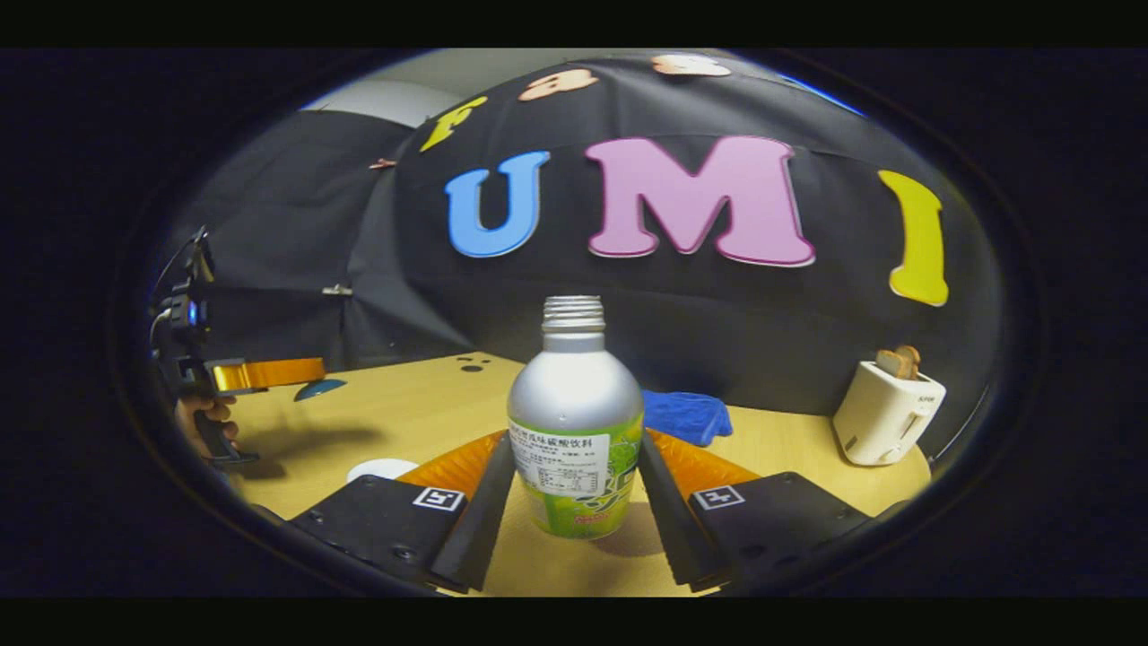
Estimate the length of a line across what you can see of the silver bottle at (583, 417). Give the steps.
Real size: about 6.0 cm
Endpoints: (508, 417), (643, 417)
Size in pixels = 643 - 508 = 135 px
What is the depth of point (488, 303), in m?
0.633
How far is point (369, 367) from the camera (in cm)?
62.1
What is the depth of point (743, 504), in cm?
5.8
